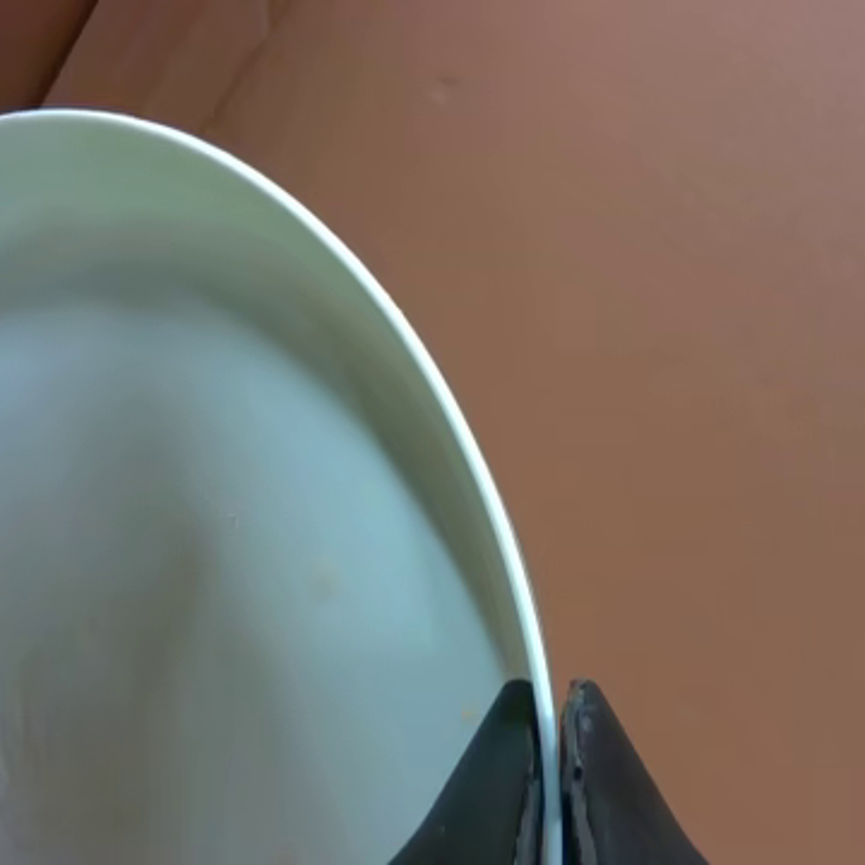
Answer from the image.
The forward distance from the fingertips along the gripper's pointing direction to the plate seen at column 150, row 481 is 0.045 meters.
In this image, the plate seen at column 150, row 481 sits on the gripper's left.
